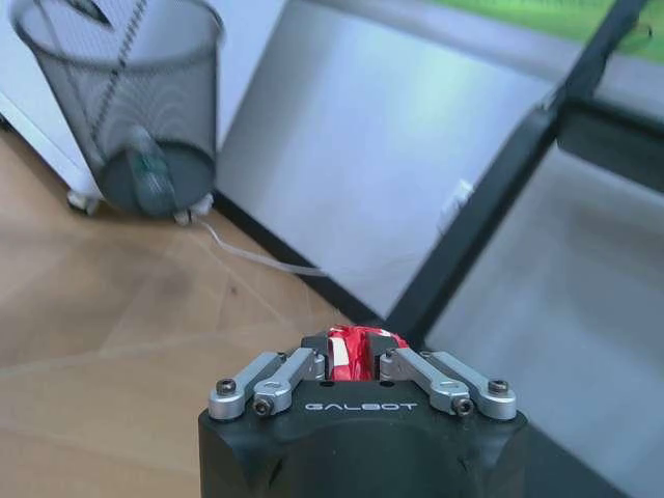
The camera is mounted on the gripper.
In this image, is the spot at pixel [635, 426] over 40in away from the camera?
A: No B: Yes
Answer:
A
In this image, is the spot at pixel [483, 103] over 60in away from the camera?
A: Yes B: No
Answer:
B
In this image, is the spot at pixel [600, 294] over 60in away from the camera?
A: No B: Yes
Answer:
A
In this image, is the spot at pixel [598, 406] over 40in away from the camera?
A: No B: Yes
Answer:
A
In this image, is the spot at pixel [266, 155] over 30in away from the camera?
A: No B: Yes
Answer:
B
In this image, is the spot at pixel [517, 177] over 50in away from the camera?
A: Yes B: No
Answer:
B
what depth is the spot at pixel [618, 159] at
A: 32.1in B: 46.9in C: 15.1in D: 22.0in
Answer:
D
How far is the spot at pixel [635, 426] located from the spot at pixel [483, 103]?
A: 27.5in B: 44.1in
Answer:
A
